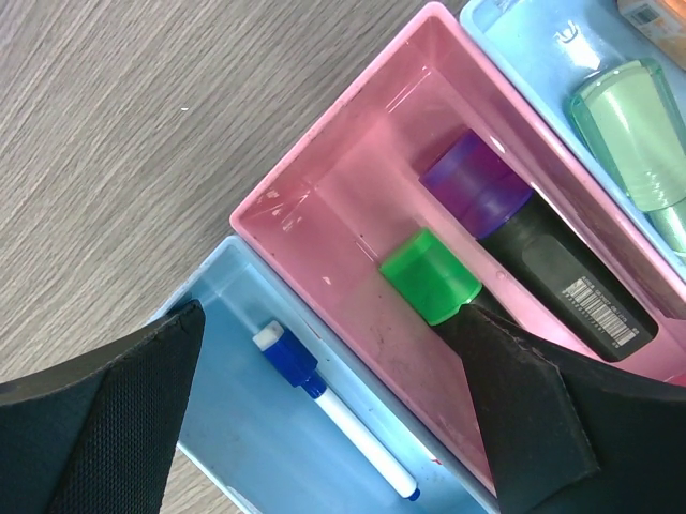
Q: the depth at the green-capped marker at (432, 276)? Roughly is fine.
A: Looks like 166 millimetres.
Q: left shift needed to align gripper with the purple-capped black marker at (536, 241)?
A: No
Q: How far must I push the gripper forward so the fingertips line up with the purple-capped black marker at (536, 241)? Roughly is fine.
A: About 21 millimetres, forward only.
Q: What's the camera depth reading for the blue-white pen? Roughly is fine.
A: Somewhere near 203 millimetres.
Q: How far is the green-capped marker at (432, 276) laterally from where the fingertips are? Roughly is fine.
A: Approximately 38 millimetres to the right.
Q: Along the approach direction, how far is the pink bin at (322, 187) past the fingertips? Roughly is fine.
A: 55 millimetres.
